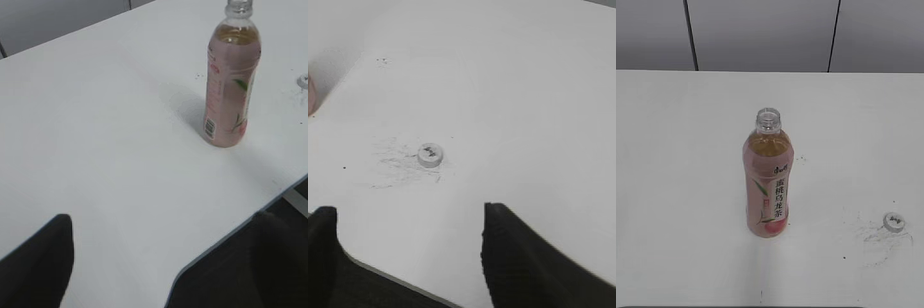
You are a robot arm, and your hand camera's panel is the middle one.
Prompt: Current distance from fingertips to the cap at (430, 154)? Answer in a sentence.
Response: That's about 29 cm.

